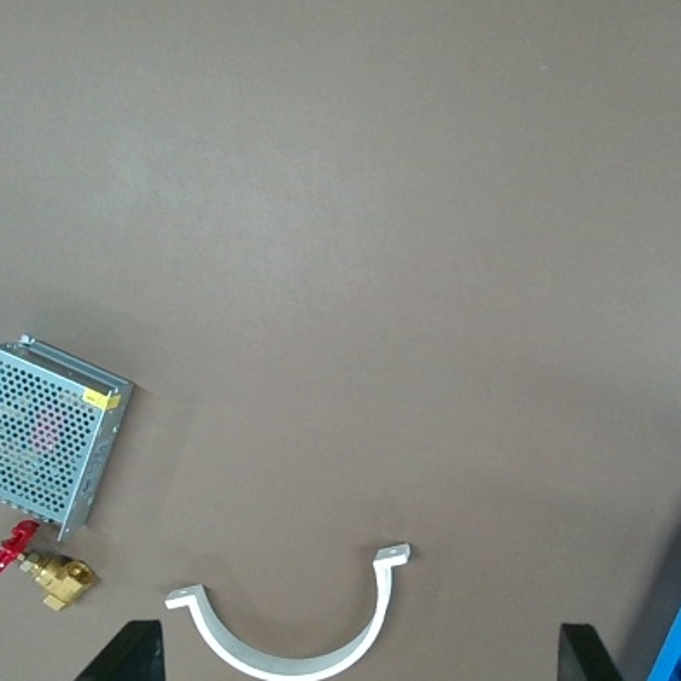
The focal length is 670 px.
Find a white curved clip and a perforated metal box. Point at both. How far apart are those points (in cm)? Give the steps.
White curved clip: at (272, 668), depth ≈ 54.2 cm
Perforated metal box: at (45, 412), depth ≈ 49.7 cm
Offset across the image ≈ 26.3 cm
Depth offset = 54.2 - 49.7 = 4.5 cm
Straight-line distance = √(offset across the image² + depth offset²) = √(26.3² + 4.5²) = 26.7 cm
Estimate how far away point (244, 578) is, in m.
0.547
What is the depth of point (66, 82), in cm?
49.4
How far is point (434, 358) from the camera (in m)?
0.508
